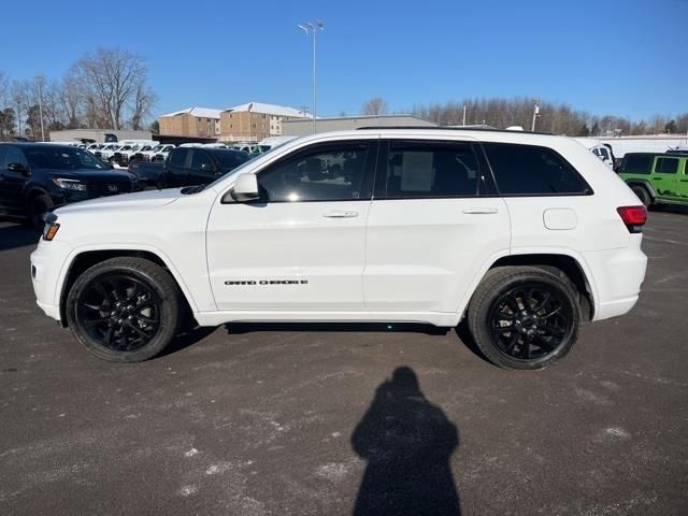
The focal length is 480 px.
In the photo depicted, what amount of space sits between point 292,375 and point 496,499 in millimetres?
1793

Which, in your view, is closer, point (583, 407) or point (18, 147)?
point (583, 407)

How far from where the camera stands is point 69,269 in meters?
3.78

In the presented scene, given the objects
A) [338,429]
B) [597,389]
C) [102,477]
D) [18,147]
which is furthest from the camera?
[18,147]

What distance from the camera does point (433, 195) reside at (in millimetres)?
3678

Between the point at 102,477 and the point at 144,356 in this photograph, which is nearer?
the point at 102,477

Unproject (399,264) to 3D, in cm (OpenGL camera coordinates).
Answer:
(42, -5, -365)

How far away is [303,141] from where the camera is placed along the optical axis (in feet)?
12.4

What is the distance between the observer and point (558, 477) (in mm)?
2582

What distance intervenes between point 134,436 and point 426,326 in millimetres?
2885

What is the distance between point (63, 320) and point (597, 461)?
13.0ft

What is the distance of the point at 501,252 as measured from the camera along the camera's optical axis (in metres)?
3.65

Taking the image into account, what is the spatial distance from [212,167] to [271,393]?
9.35 metres

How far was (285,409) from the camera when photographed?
3.27 meters

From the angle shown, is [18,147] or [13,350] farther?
[18,147]

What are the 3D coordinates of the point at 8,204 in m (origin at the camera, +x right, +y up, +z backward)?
(-6.71, 1.06, -9.55)

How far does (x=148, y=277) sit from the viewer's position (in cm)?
374

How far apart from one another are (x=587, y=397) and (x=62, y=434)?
353cm

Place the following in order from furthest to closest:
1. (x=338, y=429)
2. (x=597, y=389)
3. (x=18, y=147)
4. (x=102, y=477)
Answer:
(x=18, y=147)
(x=597, y=389)
(x=338, y=429)
(x=102, y=477)

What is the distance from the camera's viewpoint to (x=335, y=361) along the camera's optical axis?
13.1 feet

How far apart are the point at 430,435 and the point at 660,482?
1.23m

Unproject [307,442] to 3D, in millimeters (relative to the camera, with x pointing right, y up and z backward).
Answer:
(-218, -1115, -2893)

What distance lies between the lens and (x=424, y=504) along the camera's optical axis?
238cm
